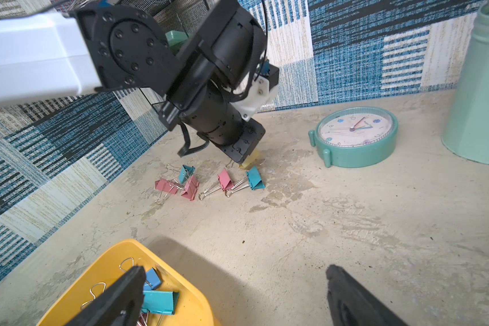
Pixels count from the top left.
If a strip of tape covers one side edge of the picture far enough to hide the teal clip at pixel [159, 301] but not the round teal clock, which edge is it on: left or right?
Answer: Left.
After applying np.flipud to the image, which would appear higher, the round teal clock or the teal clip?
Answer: The teal clip.
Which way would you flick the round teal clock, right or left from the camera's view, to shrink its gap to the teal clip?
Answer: Left.
